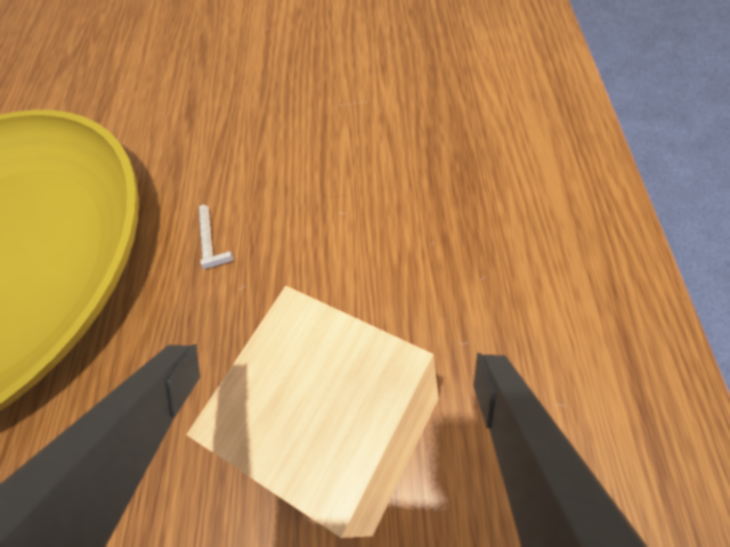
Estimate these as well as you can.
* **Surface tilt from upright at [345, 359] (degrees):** 90
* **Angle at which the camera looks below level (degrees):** 60
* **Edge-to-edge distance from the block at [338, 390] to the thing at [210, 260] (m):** 0.07
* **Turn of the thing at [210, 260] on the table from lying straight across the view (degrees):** 76
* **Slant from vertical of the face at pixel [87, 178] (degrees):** 70
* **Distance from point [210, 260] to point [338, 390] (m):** 0.14
